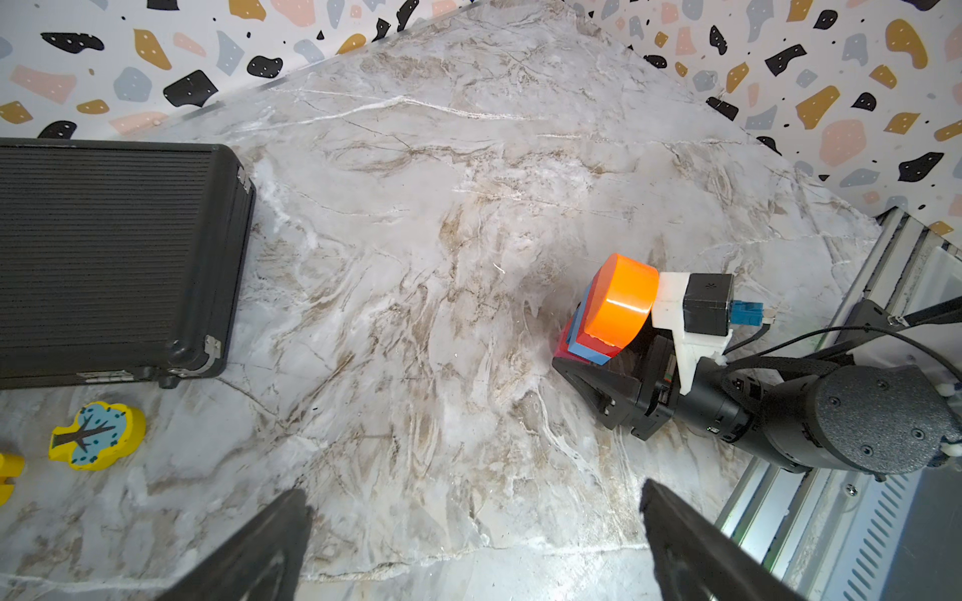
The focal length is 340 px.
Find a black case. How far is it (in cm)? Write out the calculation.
Location: (125, 220)
Edges: (127, 142), (127, 380)
Apparent span = 380 - 142 = 238 px
True span ≈ 20.7 cm
Distance = focal length * true span / apparent span = 340 * 20.7 / 238 = 29.6 cm
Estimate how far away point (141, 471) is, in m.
0.27
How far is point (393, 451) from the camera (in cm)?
29.9
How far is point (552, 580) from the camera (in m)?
0.27
